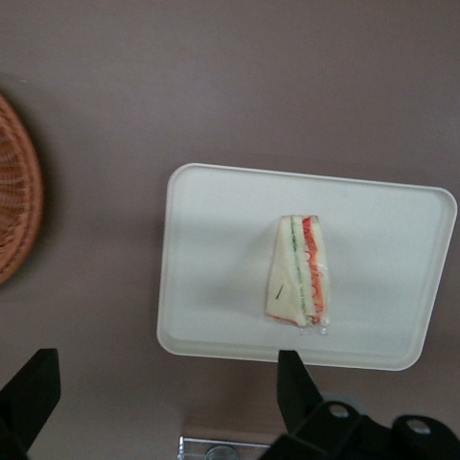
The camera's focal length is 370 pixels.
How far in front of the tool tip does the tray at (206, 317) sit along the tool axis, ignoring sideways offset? 13.4 inches or so.
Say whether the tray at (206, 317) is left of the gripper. no
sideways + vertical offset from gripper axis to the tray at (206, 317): It's 1.0 inches right and 4.7 inches down in the gripper's frame.
